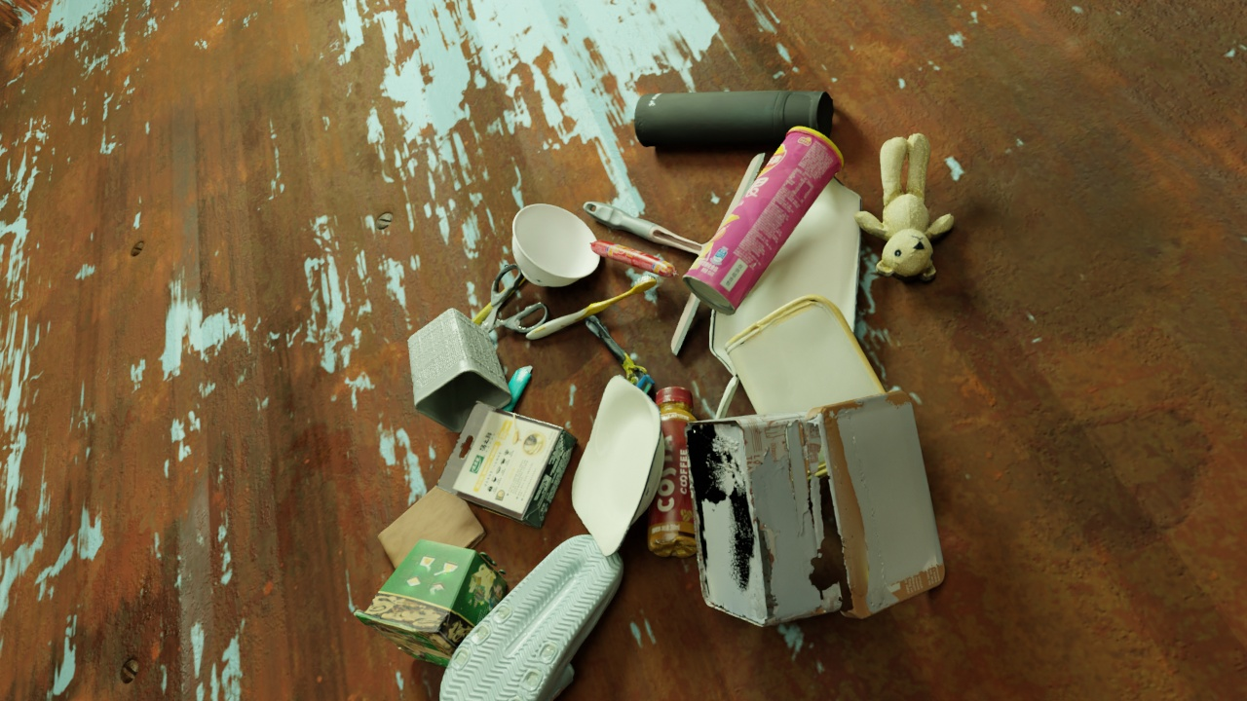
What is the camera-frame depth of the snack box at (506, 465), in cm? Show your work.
Edges: (457, 439), (560, 483)
Real size across the view ≈ 12.9 cm
Size in the image = √((560 - 457)² + (483 - 439)²) = 112 px
Focal length ≈ 890 px
Depth = focal length · real size / size in the image = 890 · 12.9 / 112 = 102.5 cm
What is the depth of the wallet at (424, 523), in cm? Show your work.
Edges: (389, 561), (470, 506)
Real size across the view ≈ 11.4 cm
Size in the image = √((470 - 389)² + (561 - 506)²) = 98 px
Depth = focal length · real size / size in the image = 890 · 11.4 / 98 = 103.5 cm
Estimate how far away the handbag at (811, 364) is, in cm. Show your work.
Edges: (716, 415), (877, 377)
Real size across the view ≈ 16.4 cm
Size in the image = √((877 - 716)² + (415 - 377)²) = 165 px
Depth = focal length · real size / size in the image = 890 · 16.4 / 165 = 88.5 cm
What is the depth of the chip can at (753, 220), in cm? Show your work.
Edges: (825, 136), (703, 302)
Real size across the view ≈ 22.4 cm
Size in the image = √((825 - 703)² + (302 - 136)²) = 206 px
Depth = focal length · real size / size in the image = 890 · 22.4 / 206 = 96.8 cm
